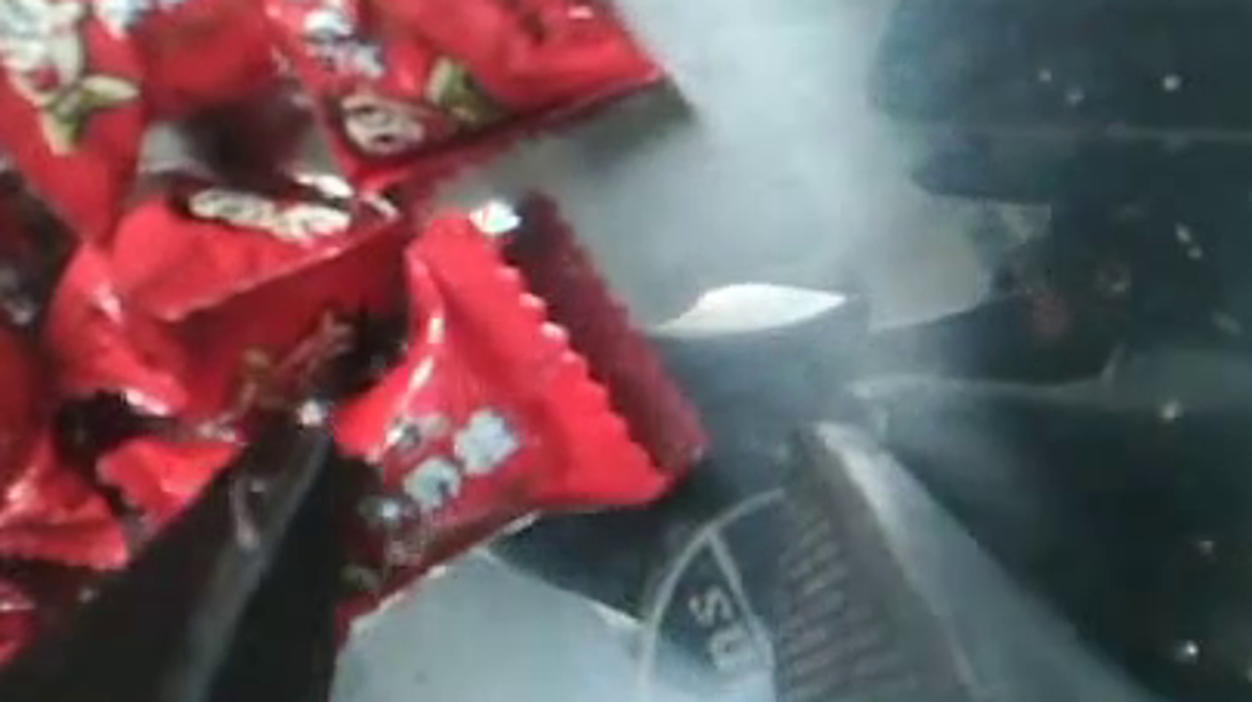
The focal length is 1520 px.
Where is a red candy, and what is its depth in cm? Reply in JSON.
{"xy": [523, 403], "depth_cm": 12.2}
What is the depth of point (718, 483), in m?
0.133
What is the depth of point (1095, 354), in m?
0.121
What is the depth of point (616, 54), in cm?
12.9
